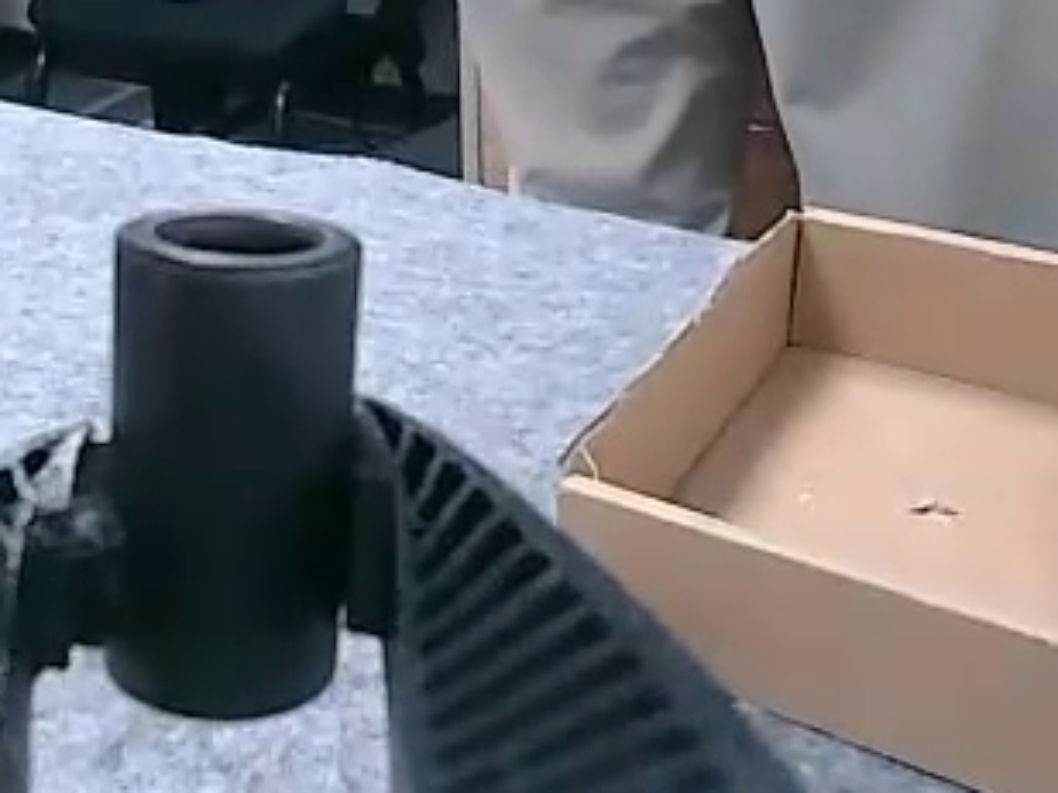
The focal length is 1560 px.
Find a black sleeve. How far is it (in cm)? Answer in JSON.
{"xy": [235, 403], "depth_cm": 11.6}
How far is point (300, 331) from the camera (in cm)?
11.6
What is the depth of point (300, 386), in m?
0.12
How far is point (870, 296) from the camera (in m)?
0.39
